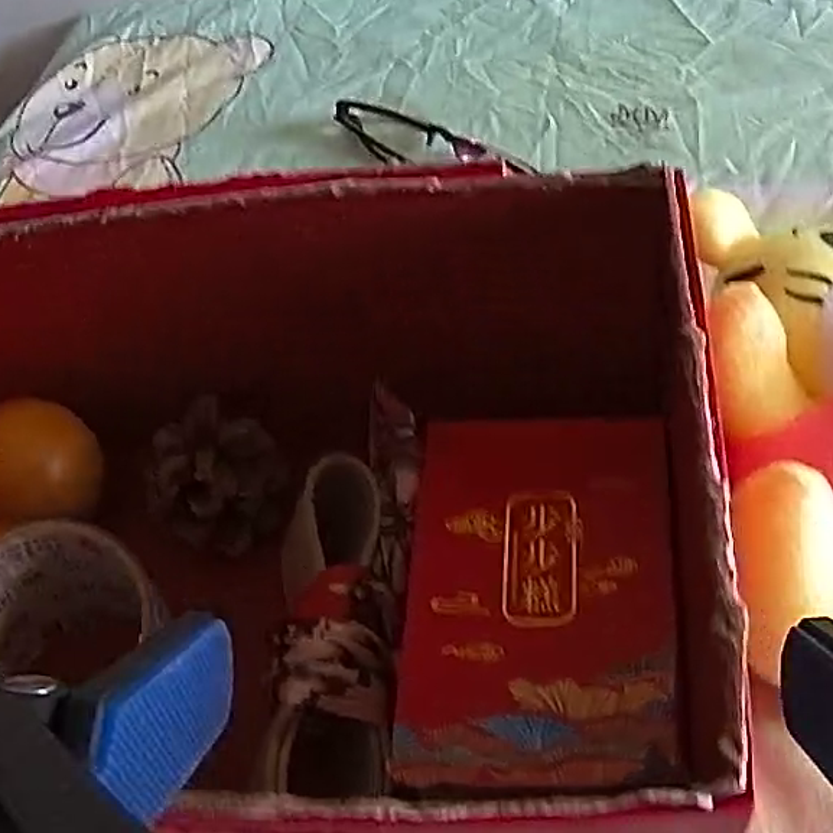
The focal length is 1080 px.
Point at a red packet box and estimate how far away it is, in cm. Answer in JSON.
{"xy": [540, 635], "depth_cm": 29.7}
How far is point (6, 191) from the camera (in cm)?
52.6
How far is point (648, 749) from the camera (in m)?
0.271
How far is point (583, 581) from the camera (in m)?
0.308
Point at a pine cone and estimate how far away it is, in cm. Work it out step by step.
Position in the image: (220, 472)
Endpoints: (162, 426), (269, 533)
Size in pixels = sqrt((269 - 162)**2 + (533 - 426)**2) = 151 px
True size ~ 5.2 cm
Distance from the camera = focal length * true size / size in pixels = 1080 * 5.2 / 151 = 37.2 cm
